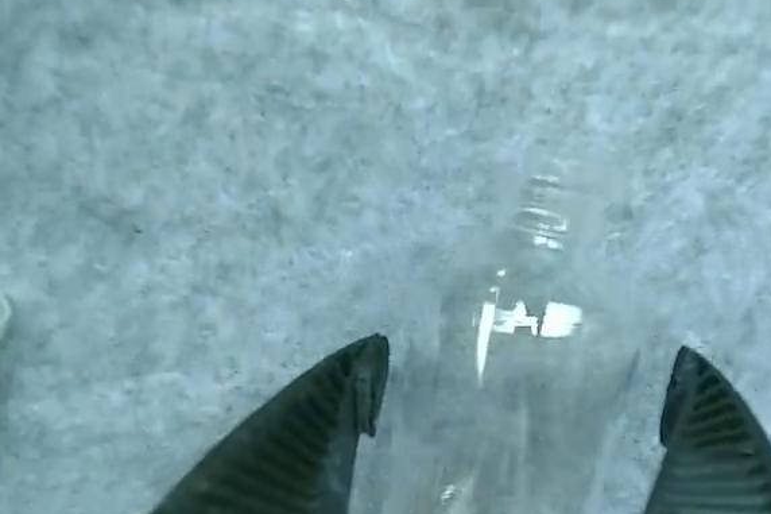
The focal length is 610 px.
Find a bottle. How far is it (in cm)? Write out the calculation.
Pixel: (526, 381)
Opposite edges: (437, 355), (620, 408)
Apparent size = sqrt((620 - 437)**2 + (408 - 355)**2) = 191 px
Real size ~ 4.4 cm
Depth = focal length * real size / apparent size = 610 * 4.4 / 191 = 14.1 cm
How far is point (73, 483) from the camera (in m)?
0.14
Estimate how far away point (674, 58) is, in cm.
11.6
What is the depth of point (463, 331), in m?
0.13
